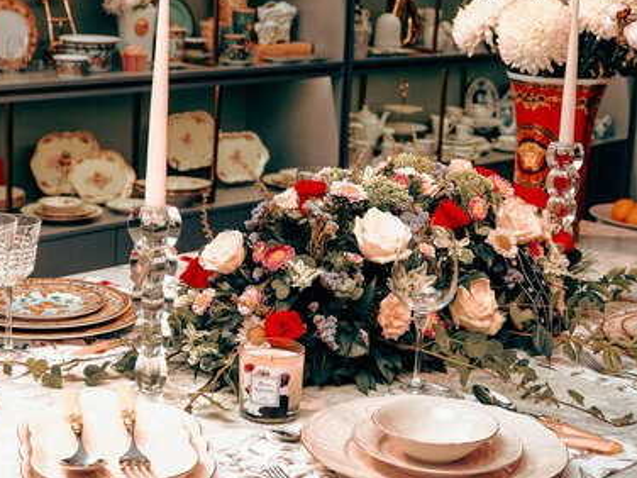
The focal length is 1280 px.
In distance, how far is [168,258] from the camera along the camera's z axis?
153 cm

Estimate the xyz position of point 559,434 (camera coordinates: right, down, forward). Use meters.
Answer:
(0.29, 0.24, 1.58)

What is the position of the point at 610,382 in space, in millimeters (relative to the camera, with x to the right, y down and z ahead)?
(411, 201, 1815)

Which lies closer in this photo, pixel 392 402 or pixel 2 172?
pixel 392 402

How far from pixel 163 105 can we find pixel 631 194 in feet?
14.4

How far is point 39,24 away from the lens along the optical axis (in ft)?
12.4

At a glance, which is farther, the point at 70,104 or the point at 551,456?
the point at 70,104

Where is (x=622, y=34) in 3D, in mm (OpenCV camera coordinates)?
(560, -376, 2363)

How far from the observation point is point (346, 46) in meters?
4.16

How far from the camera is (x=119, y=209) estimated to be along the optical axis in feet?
12.3

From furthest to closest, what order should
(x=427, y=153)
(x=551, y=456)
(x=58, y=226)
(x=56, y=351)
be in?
(x=427, y=153) > (x=58, y=226) > (x=56, y=351) > (x=551, y=456)

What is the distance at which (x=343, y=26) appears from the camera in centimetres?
413

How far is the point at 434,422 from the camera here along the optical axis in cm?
146

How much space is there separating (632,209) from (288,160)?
171 cm

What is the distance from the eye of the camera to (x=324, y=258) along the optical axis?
1710mm

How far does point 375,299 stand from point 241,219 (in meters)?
2.32

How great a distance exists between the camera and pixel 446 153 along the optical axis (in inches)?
188

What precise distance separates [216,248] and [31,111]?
2.29 m

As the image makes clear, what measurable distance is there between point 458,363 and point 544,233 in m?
0.32

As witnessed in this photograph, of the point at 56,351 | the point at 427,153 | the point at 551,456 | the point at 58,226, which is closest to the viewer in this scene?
the point at 551,456

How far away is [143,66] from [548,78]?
164 centimetres

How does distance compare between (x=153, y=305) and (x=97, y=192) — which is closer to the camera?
(x=153, y=305)

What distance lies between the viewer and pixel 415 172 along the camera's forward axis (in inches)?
74.7
